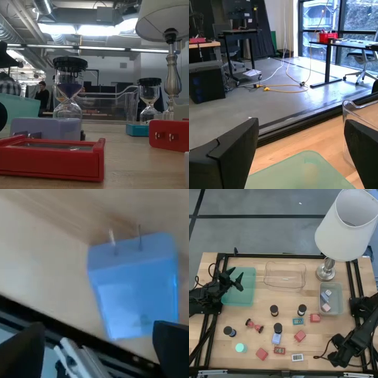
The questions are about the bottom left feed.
Report the point-to-point distance between point 183,341 and the blue plug block at 135,295. A rough figure will do. Answer: 5 cm
Report the point-to-point distance between point 137,341 and point 12,305. A rough figure will do. Answer: 10 cm
Report the point-to-point distance between point 137,220 and point 38,308. A rough figure will do. Answer: 9 cm
Report the point-to-point distance between point 117,368 and point 139,311. A rough figure will do. Answer: 10 cm
Estimate the distance between the camera and point 38,308. A rough figure will do. Answer: 18 cm
Okay, how far behind point 137,220 does point 137,341 sit? A rough figure will do. Answer: 7 cm
In this picture, how far from the camera is the blue plug block at 135,295? A rough figure will do. Answer: 14 cm
